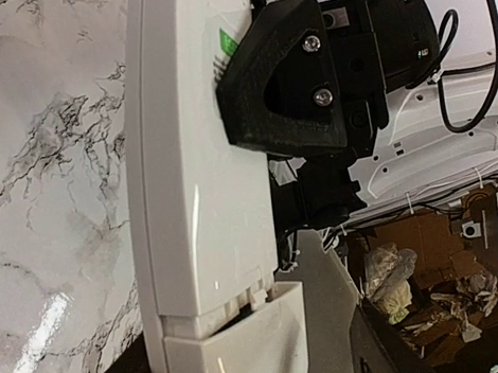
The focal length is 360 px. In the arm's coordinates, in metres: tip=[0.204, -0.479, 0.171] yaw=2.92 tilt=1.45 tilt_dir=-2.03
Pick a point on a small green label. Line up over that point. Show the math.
Small green label: at (228, 45)
Where the gripper would land: (267, 325)
Gap right in the picture ≈ -0.057 m
Gap up in the picture ≈ 0.053 m
Picture right, in the arm's axes = (cos(yaw), sin(yaw)) = (cos(2.92), sin(2.92)) = (-0.976, 0.220)
Picture up, in the arm's axes = (-sin(yaw), cos(yaw)) = (-0.220, -0.976)
Move = gap right × picture right + gap up × picture up = -0.057 × (-0.976, 0.220) + 0.053 × (-0.220, -0.976) = (0.044, -0.064) m
New position = tip + move = (0.204, -0.479) + (0.044, -0.064) = (0.248, -0.543) m
Length of the move = √(0.044² + (-0.064)²) = 0.078 m
Lined up before moving (within 0.02 m)? 0.078 ≥ 0.02, so no
